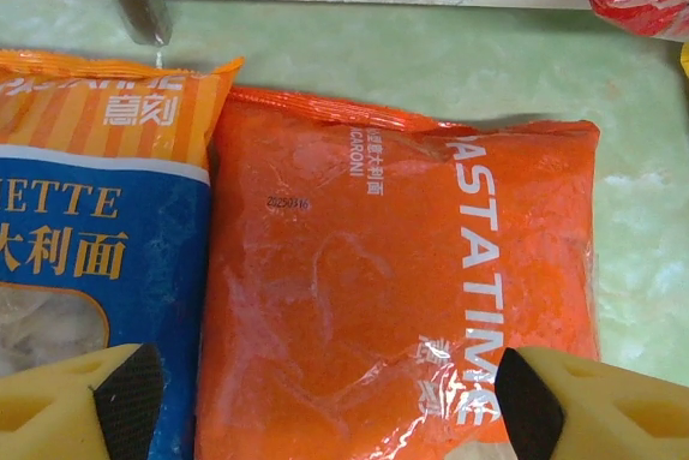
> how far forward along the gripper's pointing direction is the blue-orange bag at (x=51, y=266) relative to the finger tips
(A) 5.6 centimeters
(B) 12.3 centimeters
(A) 5.6 centimeters
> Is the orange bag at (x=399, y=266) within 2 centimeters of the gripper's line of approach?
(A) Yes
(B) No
(B) No
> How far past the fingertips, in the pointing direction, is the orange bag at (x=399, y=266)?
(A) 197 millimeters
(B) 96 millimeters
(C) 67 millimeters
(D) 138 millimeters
(C) 67 millimeters
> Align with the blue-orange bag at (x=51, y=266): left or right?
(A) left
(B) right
(A) left
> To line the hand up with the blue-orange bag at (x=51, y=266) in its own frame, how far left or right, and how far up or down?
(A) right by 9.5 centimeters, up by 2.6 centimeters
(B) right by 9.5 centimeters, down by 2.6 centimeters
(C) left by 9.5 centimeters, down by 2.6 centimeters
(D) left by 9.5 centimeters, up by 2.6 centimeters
(C) left by 9.5 centimeters, down by 2.6 centimeters
